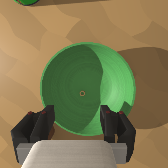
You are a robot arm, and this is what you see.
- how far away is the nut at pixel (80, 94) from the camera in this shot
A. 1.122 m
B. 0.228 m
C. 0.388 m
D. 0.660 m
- B
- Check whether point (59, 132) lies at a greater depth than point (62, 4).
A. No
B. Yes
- B
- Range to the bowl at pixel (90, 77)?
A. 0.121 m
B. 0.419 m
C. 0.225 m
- C
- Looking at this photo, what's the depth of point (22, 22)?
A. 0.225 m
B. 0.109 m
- A
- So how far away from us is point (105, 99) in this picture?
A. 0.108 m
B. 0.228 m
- B
